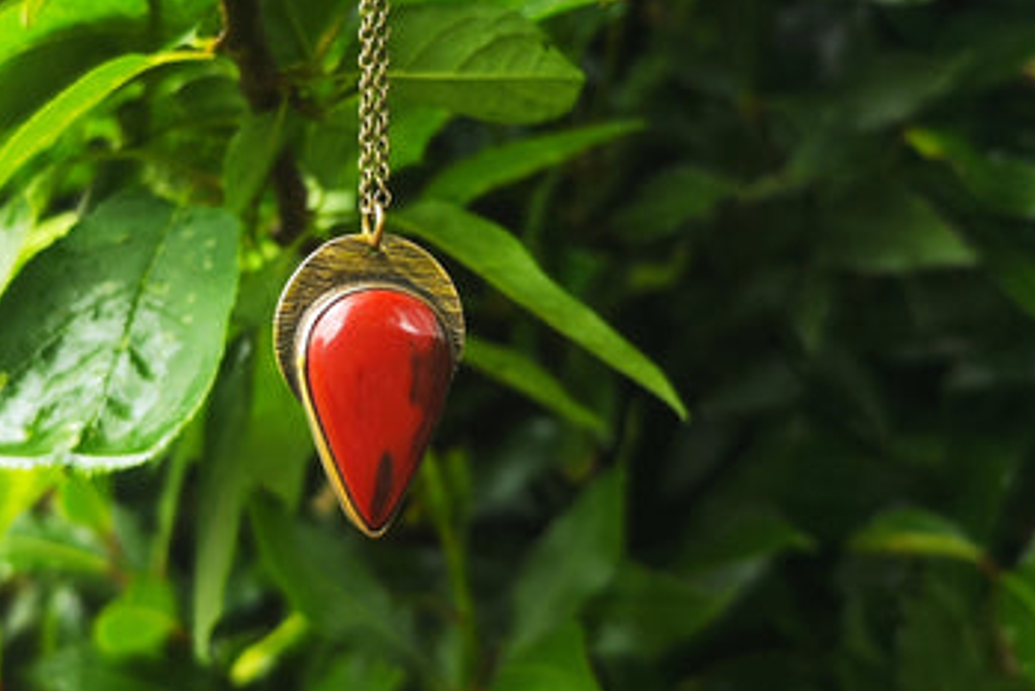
camera-to-necklace at <357, 280> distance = 27 centimeters
the point at <819, 434> ↔ the pendant at <372, 363> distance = 17 centimeters
measured depth of the pendant at <372, 363> = 26 centimeters
viewer distance to the point at <384, 369> = 26 centimeters
the point at <96, 351> distance from viewpoint = 27 centimeters
